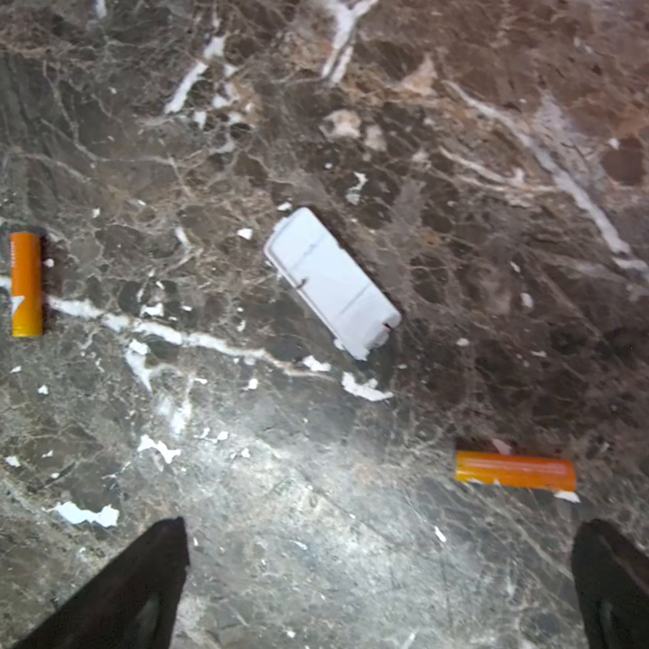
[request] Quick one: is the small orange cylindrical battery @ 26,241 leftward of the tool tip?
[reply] Yes.
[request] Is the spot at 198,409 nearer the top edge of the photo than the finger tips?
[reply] Yes.
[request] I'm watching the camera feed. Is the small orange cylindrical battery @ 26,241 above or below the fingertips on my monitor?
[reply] Above.
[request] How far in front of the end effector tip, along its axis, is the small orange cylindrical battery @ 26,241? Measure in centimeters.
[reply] 11.6cm.
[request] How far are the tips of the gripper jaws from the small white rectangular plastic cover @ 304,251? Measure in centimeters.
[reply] 10.9cm.
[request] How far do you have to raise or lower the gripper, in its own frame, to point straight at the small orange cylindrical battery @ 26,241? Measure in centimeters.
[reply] Up: 2.7cm.
